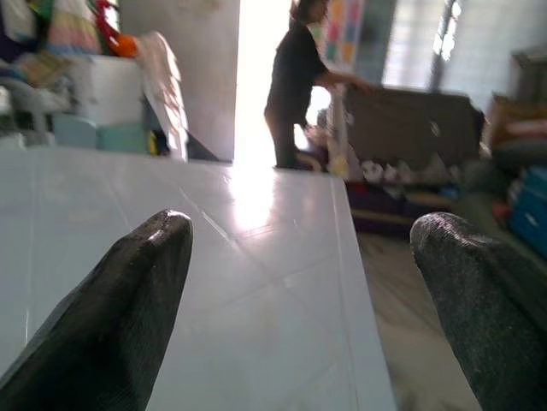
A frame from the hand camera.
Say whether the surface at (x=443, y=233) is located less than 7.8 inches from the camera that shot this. yes
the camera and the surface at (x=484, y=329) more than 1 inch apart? yes
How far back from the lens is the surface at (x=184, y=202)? 22.1 inches
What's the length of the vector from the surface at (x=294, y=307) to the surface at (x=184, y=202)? 12.0 inches
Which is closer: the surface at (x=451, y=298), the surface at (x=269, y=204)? the surface at (x=451, y=298)
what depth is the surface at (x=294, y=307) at 12.8 inches
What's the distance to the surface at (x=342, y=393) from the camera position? 9.4 inches
